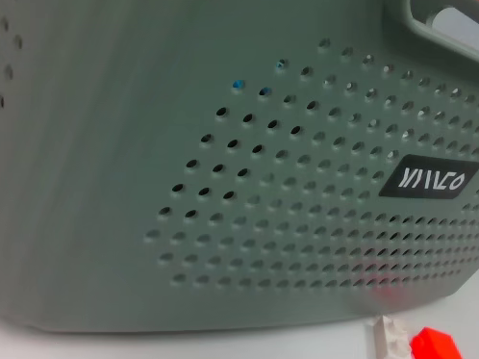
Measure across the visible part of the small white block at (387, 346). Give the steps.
Physical span ≈ 1.9 cm
Edges: (375, 348), (409, 345)
Span in pixels = √((409 − 375)² + (348 − 345)²) = 34 px
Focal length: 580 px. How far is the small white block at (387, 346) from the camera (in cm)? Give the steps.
Depth = focal length × physical span ÷ span in pixels = 580 × 1.9 ÷ 34 = 32.4 cm
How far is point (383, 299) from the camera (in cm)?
31.5
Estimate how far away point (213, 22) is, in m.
0.153
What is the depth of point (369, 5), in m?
0.171
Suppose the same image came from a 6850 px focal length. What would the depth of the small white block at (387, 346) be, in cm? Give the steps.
Depth = focal length × physical span ÷ span in pixels = 6850 × 1.9 ÷ 34 = 382.8 cm
